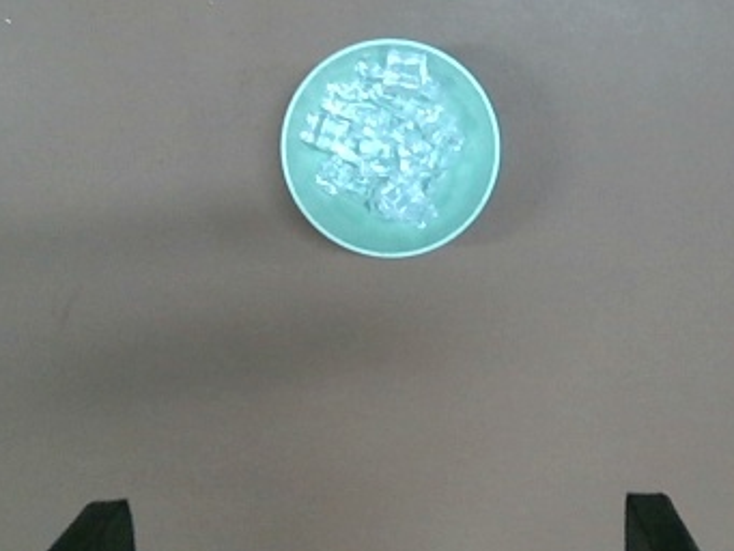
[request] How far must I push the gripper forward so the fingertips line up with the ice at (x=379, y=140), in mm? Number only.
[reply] 389
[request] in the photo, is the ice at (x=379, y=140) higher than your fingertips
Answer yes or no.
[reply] yes
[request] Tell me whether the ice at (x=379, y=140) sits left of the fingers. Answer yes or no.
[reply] yes
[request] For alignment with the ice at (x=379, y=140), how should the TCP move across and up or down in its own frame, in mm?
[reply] left 22, up 59
